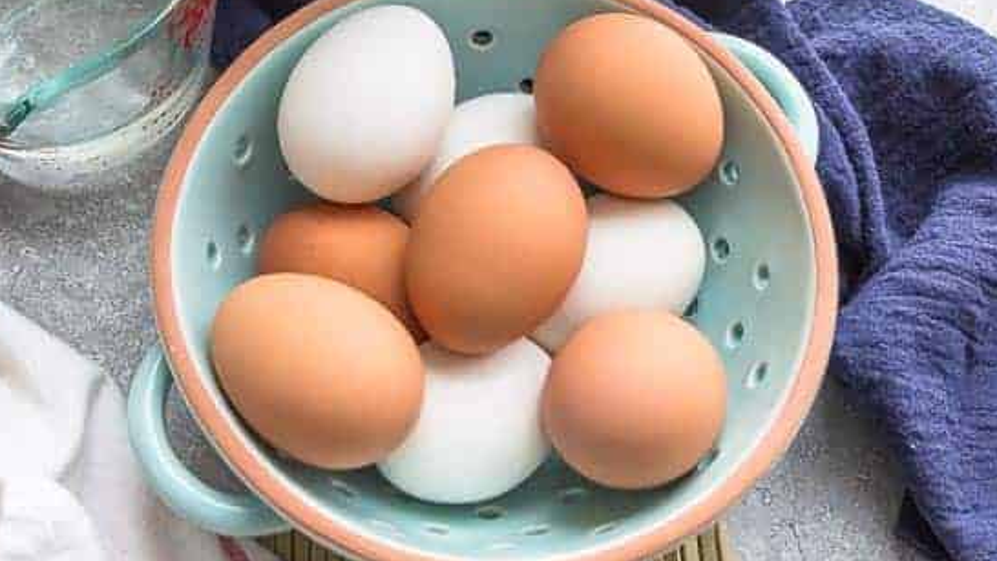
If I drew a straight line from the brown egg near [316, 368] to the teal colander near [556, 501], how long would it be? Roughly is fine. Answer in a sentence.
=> The brown egg near [316, 368] and the teal colander near [556, 501] are 86 mm apart.
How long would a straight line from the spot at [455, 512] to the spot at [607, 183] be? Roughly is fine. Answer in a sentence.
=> The spot at [455, 512] and the spot at [607, 183] sit about 97 mm from each other.
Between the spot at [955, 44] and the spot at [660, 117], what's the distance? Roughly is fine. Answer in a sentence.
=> From the spot at [955, 44] to the spot at [660, 117] it is 141 mm.
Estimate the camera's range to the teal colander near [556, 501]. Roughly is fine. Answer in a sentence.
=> The distance from the camera to the teal colander near [556, 501] is 715 mm.
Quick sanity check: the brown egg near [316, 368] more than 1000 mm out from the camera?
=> No.
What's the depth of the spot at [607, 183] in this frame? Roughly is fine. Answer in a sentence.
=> From the lens, the spot at [607, 183] is about 720 mm away.
